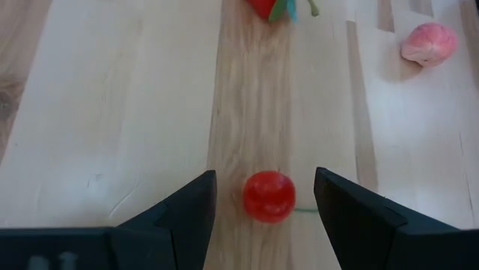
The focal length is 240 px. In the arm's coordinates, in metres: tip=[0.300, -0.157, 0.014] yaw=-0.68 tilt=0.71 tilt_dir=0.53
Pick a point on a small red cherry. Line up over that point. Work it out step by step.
Small red cherry: pixel (269, 196)
Where the gripper would land: (262, 180)
Error right in the image ≈ 0.003 m
Error up in the image ≈ -0.008 m
Image right, in the arm's axes = (cos(yaw), sin(yaw)) = (cos(-0.68), sin(-0.68)) = (0.778, -0.629)
Image up, in the arm's axes = (-sin(yaw), cos(yaw)) = (0.629, 0.778)
Move = error right × image right + error up × image up = 0.003 × (0.778, -0.629) + (-0.008) × (0.629, 0.778) = (-0.003, -0.008) m
Target = tip + move = (0.300, -0.157) + (-0.003, -0.008) = (0.297, -0.165) m
Length of the move = √((-0.003)² + (-0.008)²) = 0.009 m
Lined up before moving (within 0.02 m)? 0.009 < 0.02, so yes
